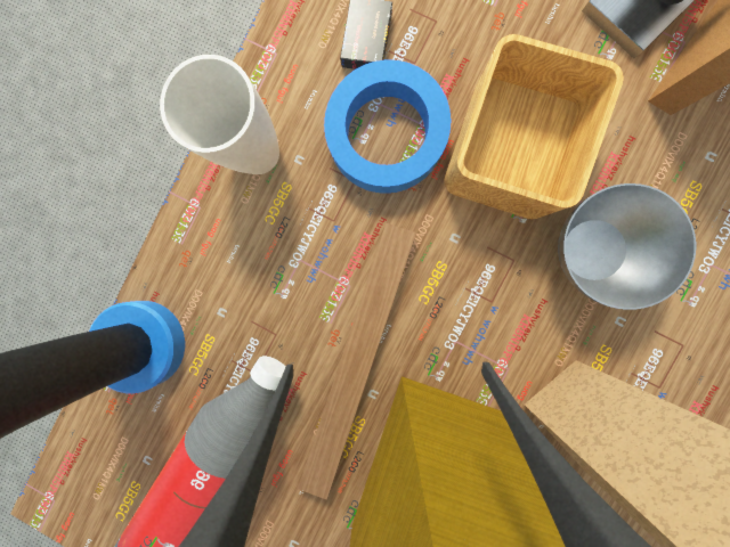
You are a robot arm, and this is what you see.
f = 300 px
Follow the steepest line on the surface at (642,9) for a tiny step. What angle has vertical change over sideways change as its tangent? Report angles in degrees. 0°
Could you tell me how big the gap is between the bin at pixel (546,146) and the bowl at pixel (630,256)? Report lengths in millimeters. 5 mm
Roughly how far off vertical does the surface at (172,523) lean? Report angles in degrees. 84°
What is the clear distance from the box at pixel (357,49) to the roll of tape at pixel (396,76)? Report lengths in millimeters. 4 mm
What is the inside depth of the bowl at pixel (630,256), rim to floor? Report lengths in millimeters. 39 mm
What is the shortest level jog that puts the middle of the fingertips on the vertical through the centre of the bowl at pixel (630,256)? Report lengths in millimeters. 206 mm
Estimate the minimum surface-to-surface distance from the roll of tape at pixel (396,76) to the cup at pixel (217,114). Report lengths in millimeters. 44 mm
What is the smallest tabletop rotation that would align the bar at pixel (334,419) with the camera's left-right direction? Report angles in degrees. 72°
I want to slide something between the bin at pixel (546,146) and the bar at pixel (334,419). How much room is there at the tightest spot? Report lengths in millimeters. 53 mm
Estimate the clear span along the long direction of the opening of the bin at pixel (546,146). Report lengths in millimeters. 110 mm
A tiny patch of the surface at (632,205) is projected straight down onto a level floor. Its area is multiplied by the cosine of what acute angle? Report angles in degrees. 59°
